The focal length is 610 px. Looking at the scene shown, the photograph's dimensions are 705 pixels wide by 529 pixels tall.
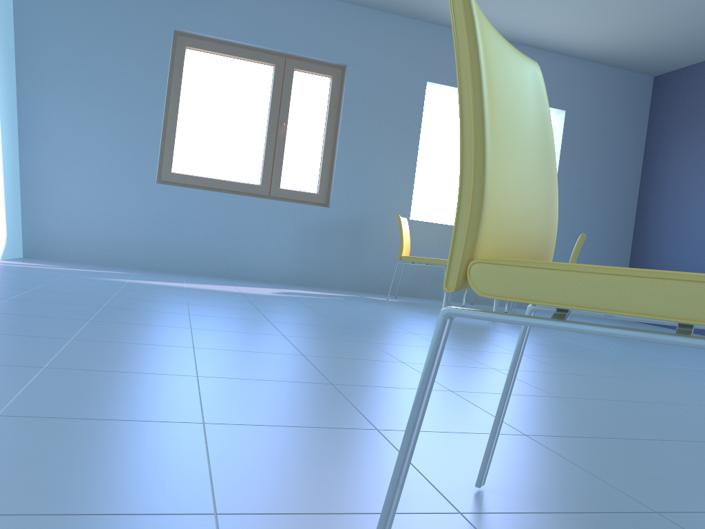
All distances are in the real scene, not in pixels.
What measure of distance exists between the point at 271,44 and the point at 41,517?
4.95 meters

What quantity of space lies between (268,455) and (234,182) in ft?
14.4

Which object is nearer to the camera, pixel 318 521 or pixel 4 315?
pixel 318 521

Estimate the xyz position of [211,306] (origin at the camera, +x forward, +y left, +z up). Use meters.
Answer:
(3.04, 0.70, -0.21)

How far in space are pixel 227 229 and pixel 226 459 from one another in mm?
4292

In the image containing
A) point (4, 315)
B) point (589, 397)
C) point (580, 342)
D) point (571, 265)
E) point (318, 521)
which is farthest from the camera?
point (580, 342)

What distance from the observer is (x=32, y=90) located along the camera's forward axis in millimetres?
4694

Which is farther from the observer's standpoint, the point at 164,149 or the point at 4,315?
the point at 164,149

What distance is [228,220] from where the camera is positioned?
5.15 m

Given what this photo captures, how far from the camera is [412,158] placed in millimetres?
5574

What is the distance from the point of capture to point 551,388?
1962 millimetres

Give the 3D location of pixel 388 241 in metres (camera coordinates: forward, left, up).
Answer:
(5.56, -0.33, 0.21)

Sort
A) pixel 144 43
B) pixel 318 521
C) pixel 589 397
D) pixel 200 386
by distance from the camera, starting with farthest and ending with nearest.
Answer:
1. pixel 144 43
2. pixel 589 397
3. pixel 200 386
4. pixel 318 521

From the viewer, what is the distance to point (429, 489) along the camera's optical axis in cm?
97

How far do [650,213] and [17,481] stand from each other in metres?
6.33

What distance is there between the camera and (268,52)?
206 inches

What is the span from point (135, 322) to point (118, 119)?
3.12 m

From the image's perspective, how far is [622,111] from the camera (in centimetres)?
616

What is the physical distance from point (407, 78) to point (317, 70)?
83 cm

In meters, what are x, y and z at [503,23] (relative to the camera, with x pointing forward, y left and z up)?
(5.35, -1.32, 2.11)

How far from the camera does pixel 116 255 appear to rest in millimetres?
4924

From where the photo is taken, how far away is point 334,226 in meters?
5.41

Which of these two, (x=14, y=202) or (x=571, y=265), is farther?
(x=14, y=202)
